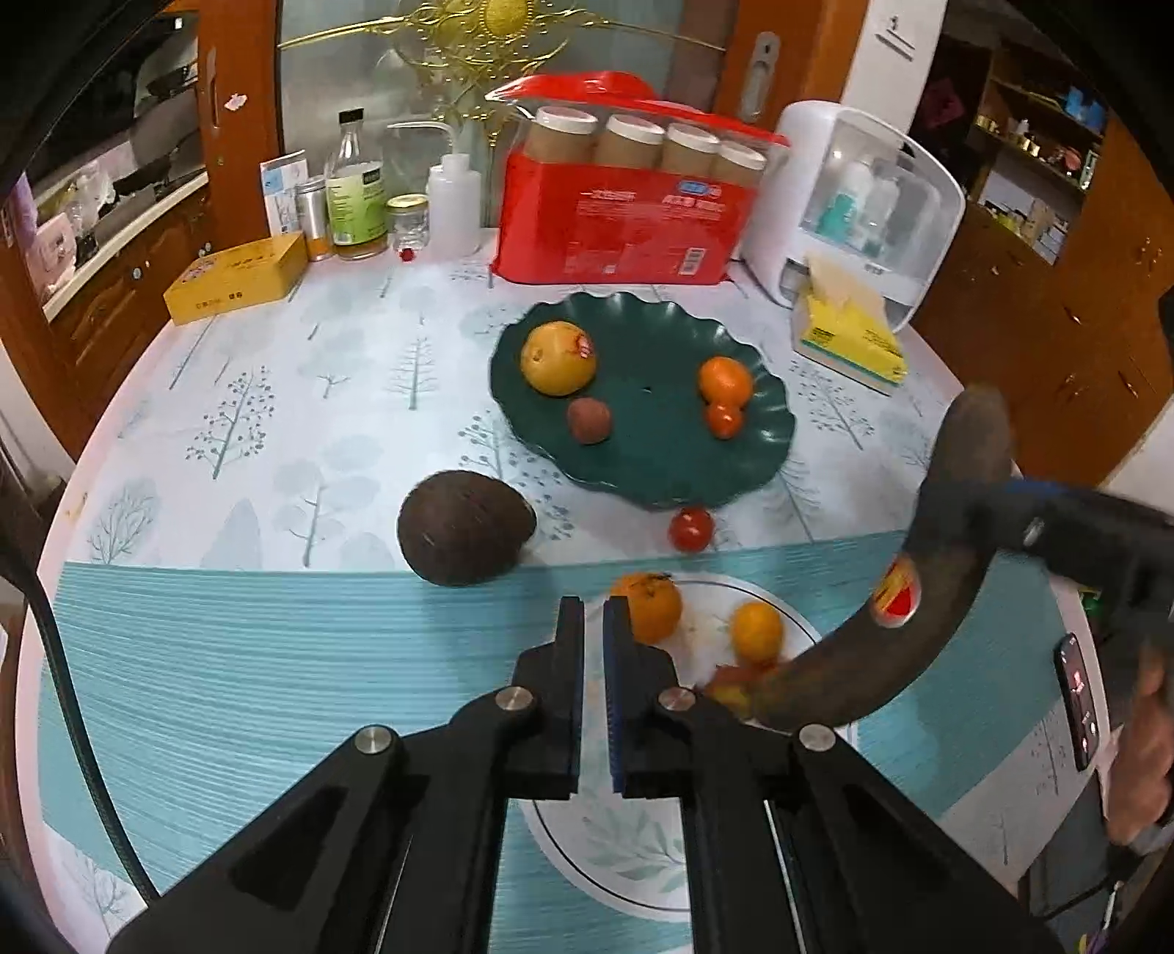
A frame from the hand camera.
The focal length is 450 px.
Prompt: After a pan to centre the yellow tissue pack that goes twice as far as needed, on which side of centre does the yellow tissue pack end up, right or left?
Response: left

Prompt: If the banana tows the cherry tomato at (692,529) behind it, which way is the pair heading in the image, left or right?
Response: right

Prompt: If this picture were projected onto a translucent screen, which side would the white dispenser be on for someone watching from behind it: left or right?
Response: left

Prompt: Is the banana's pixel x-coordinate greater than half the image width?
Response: yes

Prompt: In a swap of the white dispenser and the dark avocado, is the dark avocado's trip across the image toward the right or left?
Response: right

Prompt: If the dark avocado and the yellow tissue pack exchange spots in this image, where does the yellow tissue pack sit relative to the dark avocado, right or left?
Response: left

